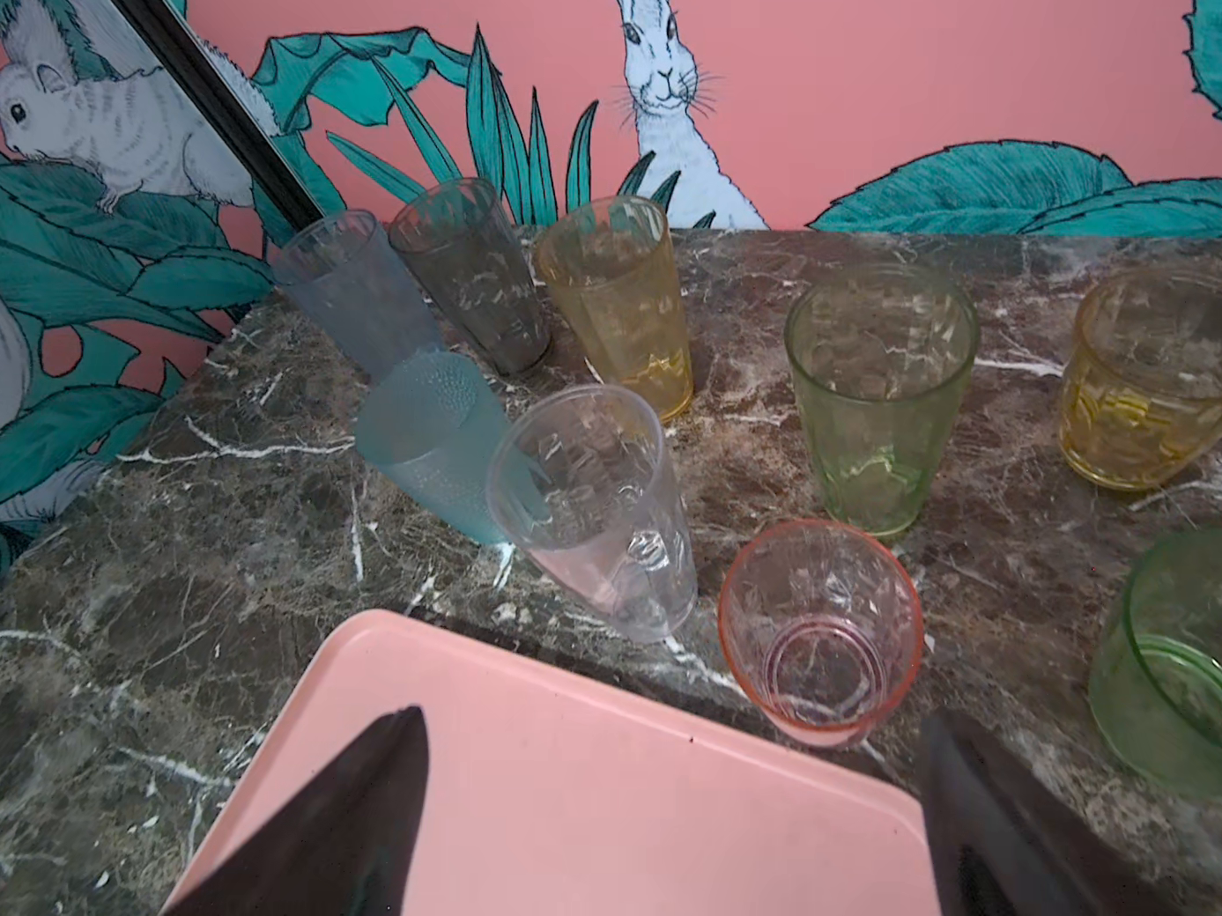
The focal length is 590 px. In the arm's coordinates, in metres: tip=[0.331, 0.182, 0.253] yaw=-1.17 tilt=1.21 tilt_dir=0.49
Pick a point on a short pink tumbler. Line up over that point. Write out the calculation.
Short pink tumbler: pixel (823, 631)
Spot straight below the gripper: (786, 893)
Error right in the picture ≈ 0.035 m
Error up in the picture ≈ 0.107 m
Picture right, in the arm's axes = (cos(yaw), sin(yaw)) = (cos(-1.17), sin(-1.17)) = (0.390, -0.921)
Picture up, in the arm's axes = (-sin(yaw), cos(yaw)) = (0.921, 0.390)
Move = error right × picture right + error up × picture up = 0.035 × (0.390, -0.921) + 0.107 × (0.921, 0.390) = (0.112, 0.009) m
Goal = tip + move = (0.331, 0.182) + (0.112, 0.009) = (0.443, 0.191) m
Distance to move = √(0.112² + 0.009²) = 0.112 m
Lined up before moving (within 0.02 m)? 0.112 ≥ 0.02, so no
